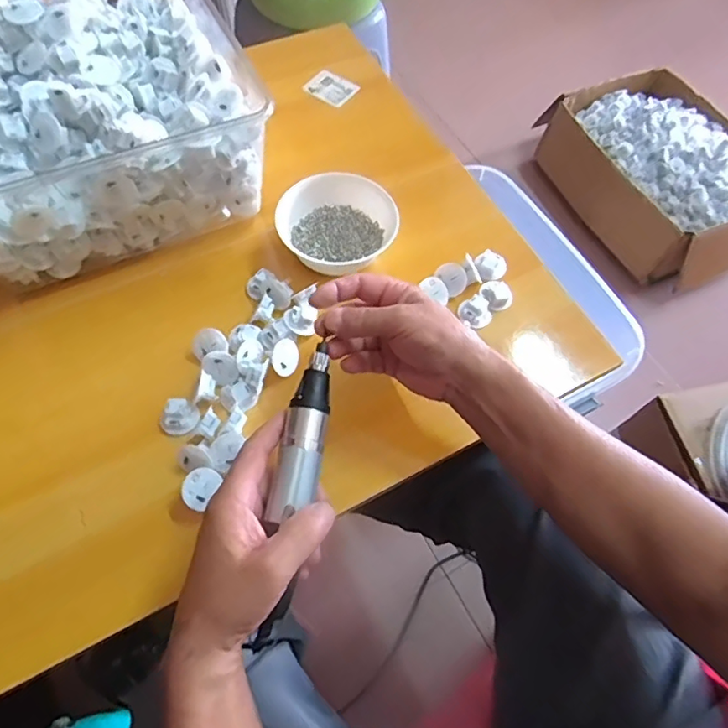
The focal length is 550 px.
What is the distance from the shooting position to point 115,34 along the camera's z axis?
0.53 m

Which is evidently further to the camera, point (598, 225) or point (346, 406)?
point (598, 225)

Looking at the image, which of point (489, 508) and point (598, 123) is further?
point (598, 123)

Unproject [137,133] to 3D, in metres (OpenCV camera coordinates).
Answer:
(-0.183, -0.187, 0.445)

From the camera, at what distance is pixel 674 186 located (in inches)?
41.70

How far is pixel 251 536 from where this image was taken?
0.35 m

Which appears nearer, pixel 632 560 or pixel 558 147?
pixel 632 560

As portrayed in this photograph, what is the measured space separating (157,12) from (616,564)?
65.1cm

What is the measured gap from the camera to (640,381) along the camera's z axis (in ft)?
3.46

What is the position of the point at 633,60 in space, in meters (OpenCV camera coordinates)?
(0.901, -1.013, 1.832)

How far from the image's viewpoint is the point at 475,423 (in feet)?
1.38

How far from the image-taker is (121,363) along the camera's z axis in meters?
0.54

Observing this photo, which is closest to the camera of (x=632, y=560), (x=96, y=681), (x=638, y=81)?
(x=632, y=560)

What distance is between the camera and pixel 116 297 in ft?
1.84

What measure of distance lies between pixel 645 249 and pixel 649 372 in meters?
0.24

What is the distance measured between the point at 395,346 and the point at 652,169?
928 millimetres

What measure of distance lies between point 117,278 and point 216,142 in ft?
0.63

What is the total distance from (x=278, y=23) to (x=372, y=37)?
7.63 inches

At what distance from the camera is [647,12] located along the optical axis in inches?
67.22

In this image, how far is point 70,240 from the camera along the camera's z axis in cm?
49.1

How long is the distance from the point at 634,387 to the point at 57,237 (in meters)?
1.00

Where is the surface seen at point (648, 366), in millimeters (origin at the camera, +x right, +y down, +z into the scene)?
(543, 6, 1046)

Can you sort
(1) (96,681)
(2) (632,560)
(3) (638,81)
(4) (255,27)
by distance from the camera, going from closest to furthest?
(2) (632,560) < (1) (96,681) < (4) (255,27) < (3) (638,81)
